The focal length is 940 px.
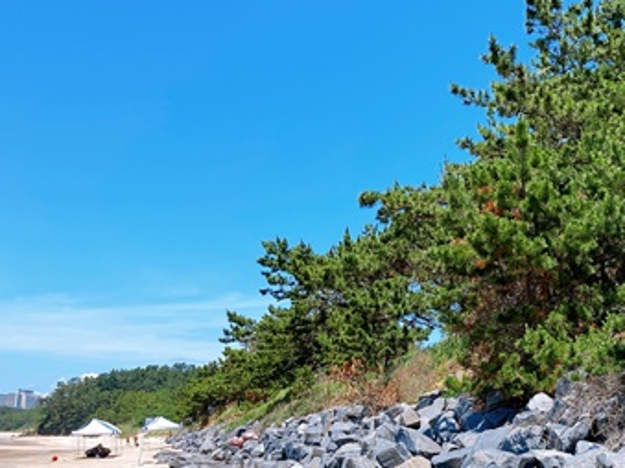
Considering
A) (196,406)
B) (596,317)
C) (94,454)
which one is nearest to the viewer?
(596,317)

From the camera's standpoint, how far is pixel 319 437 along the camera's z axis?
23.5m

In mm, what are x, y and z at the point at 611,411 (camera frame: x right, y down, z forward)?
(3563, 2115, 10710)

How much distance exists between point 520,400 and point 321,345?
17.7m

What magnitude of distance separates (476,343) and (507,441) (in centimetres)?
325

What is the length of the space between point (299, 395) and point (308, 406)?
9.31ft

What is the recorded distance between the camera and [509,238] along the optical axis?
13378 millimetres

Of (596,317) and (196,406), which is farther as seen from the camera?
(196,406)

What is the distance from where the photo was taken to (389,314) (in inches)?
1038

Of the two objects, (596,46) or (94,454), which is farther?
(94,454)

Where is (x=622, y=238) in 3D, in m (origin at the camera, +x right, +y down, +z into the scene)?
(4.26, 0.04, 12.52)

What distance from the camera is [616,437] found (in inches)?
405

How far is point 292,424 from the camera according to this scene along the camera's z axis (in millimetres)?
29226

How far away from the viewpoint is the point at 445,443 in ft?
50.1

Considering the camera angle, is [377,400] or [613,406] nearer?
[613,406]

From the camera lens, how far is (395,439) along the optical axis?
16.8 meters

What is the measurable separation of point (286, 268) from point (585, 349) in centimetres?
2544

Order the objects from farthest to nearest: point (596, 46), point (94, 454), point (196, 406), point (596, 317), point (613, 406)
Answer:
1. point (196, 406)
2. point (94, 454)
3. point (596, 46)
4. point (596, 317)
5. point (613, 406)

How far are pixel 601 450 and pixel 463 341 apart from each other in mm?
6425

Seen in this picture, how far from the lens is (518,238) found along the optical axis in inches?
522

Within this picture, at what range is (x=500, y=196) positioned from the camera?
1397 centimetres

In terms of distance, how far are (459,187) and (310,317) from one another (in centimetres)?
1869

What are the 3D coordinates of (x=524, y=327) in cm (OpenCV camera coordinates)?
(329, 143, 1421)
